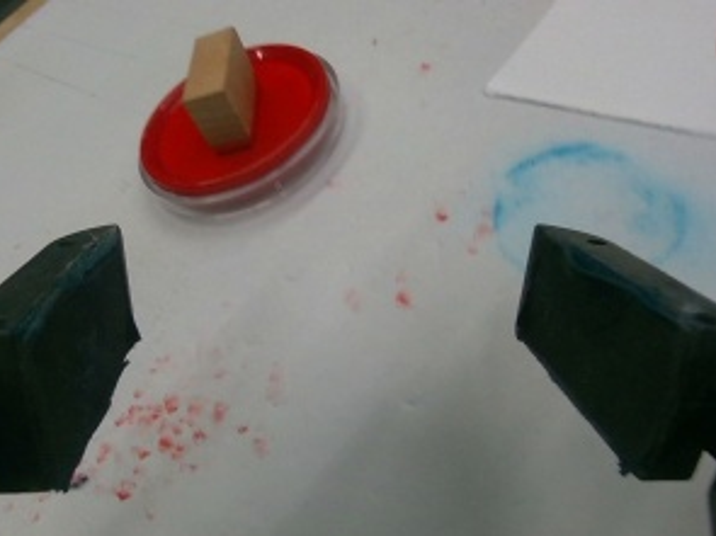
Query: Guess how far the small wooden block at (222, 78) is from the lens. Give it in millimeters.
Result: Looks like 163 mm.
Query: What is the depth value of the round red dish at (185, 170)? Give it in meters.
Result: That's 0.185 m.
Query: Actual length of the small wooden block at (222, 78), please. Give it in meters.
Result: 0.039 m, roughly.
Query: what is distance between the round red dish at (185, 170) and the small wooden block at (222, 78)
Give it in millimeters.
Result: Roughly 36 mm.
